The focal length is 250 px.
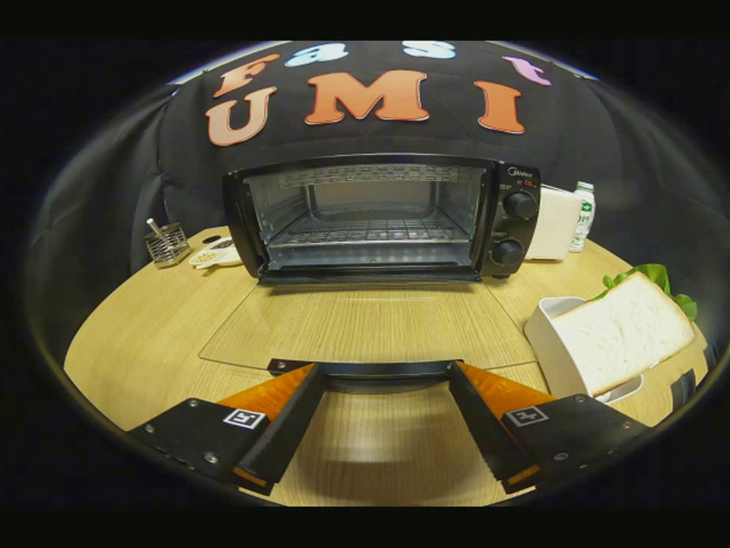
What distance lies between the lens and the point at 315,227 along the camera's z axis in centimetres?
46.0

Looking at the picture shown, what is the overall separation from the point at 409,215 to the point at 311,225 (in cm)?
20.1

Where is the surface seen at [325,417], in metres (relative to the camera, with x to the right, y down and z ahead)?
(-0.033, 0.124, 0.158)

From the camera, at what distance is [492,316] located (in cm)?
25.7

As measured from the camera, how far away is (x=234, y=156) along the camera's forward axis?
76.1 cm

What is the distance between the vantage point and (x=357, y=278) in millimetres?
330

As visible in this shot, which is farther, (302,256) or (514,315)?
(302,256)

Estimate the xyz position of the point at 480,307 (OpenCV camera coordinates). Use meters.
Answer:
(0.139, 0.046, 0.274)

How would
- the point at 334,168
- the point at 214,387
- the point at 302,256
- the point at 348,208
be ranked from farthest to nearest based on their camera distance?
the point at 348,208
the point at 302,256
the point at 334,168
the point at 214,387

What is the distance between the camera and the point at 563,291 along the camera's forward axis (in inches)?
11.24

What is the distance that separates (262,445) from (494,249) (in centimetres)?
31.3

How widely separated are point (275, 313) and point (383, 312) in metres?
0.133

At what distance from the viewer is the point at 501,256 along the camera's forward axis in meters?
0.275

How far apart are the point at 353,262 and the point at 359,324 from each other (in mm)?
121

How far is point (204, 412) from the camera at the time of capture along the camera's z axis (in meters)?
0.070

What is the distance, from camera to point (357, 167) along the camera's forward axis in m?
0.244

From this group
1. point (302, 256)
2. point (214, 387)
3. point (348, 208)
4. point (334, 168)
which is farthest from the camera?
point (348, 208)

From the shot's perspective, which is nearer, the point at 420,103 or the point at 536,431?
the point at 536,431

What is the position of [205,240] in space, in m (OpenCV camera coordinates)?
(-0.496, -0.124, 0.651)

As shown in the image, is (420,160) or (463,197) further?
(463,197)

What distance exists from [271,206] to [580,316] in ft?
1.356

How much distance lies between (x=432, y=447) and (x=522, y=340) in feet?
0.529

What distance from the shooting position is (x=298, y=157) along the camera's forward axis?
0.752m
